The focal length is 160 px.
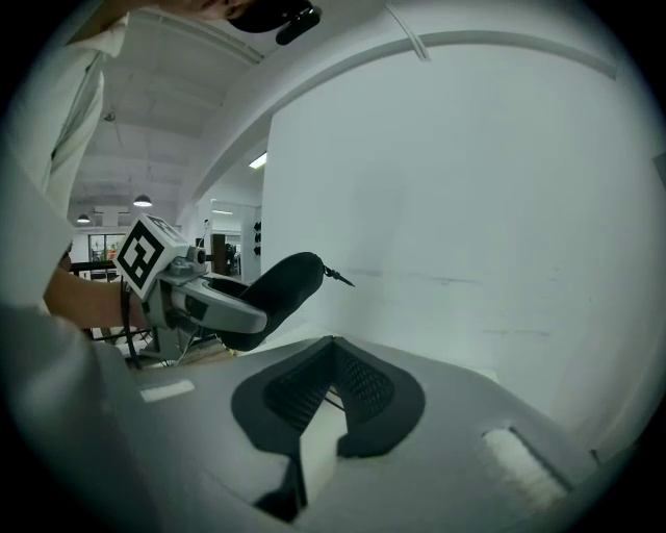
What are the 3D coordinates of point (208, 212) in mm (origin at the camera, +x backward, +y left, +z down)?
(-3173, 3075, -1249)

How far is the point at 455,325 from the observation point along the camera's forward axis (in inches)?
15.41

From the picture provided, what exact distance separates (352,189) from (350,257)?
0.256 m

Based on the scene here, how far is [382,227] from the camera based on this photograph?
0.508 meters

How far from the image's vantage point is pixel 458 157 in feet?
1.151

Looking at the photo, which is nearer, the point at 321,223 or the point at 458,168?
the point at 458,168

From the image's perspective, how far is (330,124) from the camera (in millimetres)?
585

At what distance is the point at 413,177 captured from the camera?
1.432 feet

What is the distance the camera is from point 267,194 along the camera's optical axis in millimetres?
853

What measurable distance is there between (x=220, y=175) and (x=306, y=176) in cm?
191.9

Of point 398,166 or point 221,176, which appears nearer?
point 398,166

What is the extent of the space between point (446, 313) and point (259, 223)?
4.555 m

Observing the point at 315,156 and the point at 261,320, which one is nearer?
the point at 261,320

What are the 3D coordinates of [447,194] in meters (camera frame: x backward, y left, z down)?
(-0.386, -0.339, -0.207)

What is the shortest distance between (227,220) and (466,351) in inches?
201.53

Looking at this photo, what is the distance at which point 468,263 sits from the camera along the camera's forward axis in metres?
0.370

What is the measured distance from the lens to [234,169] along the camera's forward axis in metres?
3.234
